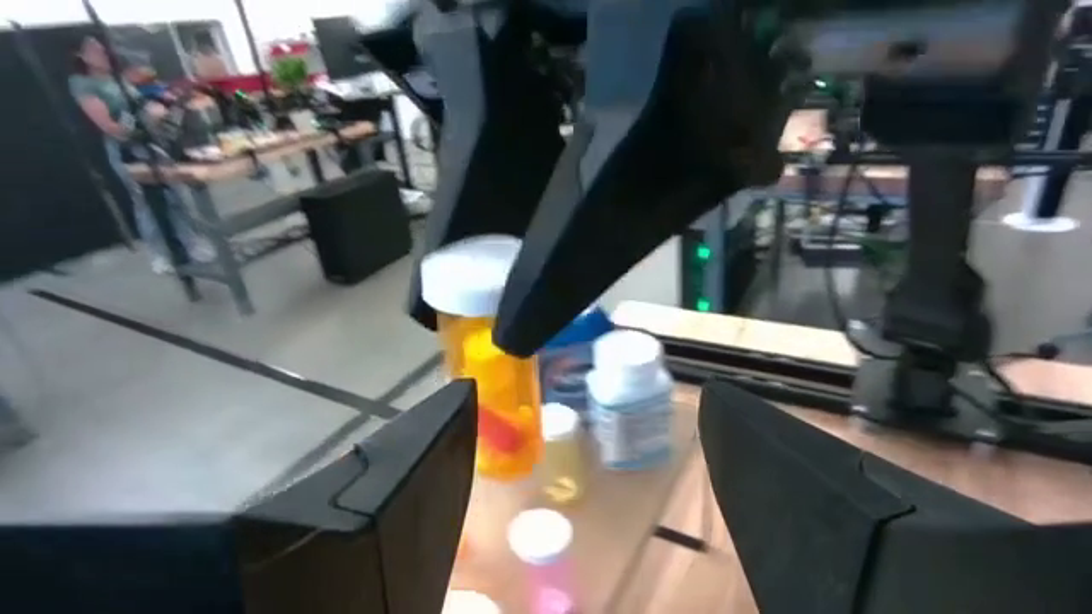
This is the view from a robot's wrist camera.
In a mirror-image copy of the picture, is the white bottle near x=632, y=384 farther left than the orange medicine bottle near x=464, y=270?
[A] yes
[B] no
Answer:
[A] yes
In the camera's view, should the gripper head left or right to get from the orange medicine bottle near x=464, y=270 to the white bottle near x=632, y=384?
[A] right
[B] left
Answer:
[A] right
If the white cap near x=540, y=529 and the orange medicine bottle near x=464, y=270 were towed in a line straight toward the camera, would the orange medicine bottle near x=464, y=270 be in front?
[A] yes
[B] no
Answer:
[A] yes
In a Cartesian frame with y pointing up over the image, would subtracting the y of the white cap near x=540, y=529 from the y of the white bottle near x=632, y=384 give a positive or negative number?
[A] negative
[B] positive
Answer:
[B] positive
If the gripper ignored the item closer to the image's top edge, which of the white cap near x=540, y=529 or the orange medicine bottle near x=464, y=270 would it pick?
[A] the orange medicine bottle
[B] the white cap
Answer:
[B] the white cap
